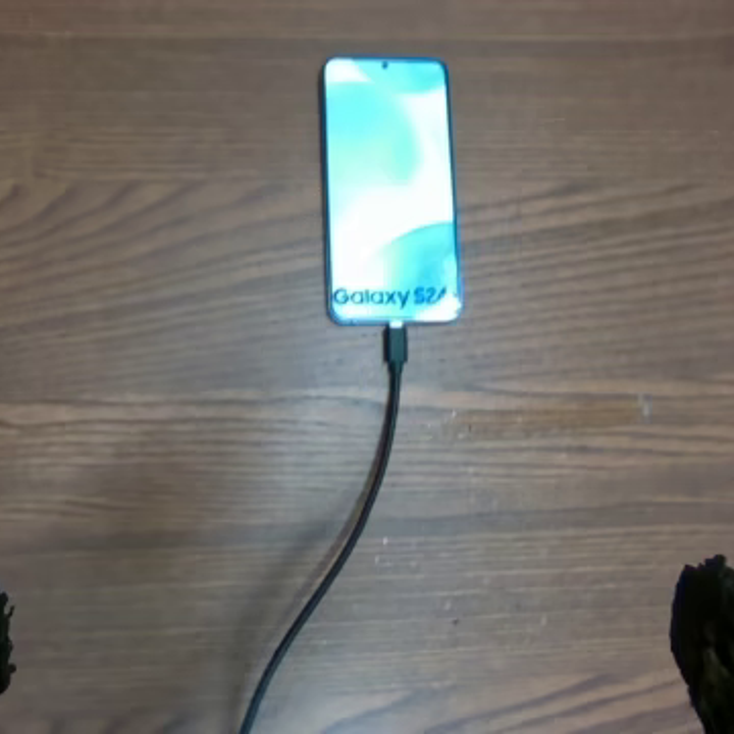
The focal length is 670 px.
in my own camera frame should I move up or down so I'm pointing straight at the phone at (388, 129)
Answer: Up
